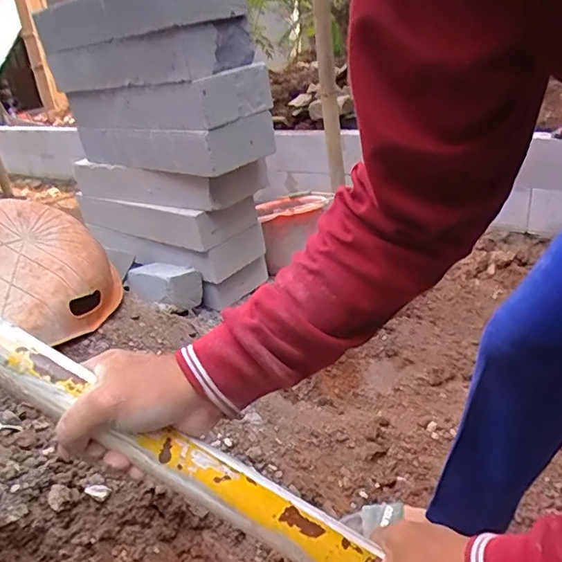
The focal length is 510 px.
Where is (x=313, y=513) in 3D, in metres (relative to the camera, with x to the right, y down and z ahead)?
(0.025, 0.180, 0.392)

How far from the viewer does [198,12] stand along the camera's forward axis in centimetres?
102.3

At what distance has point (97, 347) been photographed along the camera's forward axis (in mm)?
1007

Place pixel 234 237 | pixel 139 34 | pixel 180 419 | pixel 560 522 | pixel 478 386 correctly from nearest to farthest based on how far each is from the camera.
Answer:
pixel 560 522
pixel 180 419
pixel 478 386
pixel 139 34
pixel 234 237

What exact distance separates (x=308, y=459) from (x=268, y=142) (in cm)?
72.8

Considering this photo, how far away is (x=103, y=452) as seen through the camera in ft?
1.240

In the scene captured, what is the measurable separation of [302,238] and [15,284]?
79.3 centimetres

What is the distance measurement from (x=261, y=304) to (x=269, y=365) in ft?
0.153

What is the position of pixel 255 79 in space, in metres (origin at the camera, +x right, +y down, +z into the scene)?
(-0.056, -0.446, 1.126)

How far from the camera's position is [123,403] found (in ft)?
1.147

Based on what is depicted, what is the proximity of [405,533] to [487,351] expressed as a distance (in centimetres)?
30.5

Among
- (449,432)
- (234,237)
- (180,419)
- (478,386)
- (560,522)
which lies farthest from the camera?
(234,237)

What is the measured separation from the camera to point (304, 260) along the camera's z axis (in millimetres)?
395

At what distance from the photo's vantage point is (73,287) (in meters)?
1.010

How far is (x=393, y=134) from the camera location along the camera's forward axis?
1.053ft

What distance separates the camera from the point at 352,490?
101.7cm

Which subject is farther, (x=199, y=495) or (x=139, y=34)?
(x=139, y=34)

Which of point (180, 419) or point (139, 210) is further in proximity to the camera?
point (139, 210)

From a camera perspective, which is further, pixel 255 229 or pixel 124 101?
pixel 255 229

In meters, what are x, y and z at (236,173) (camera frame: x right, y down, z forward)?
(-0.105, -0.252, 1.188)

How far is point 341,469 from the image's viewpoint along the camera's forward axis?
1.044 metres

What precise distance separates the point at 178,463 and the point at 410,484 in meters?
0.782

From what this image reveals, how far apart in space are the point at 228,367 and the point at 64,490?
566 mm
